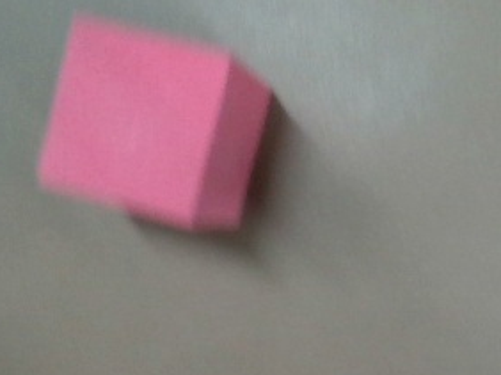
the pink block at (157,123)_width:
3.0 inches
the pink block at (157,123) depth estimate:
9.5 inches
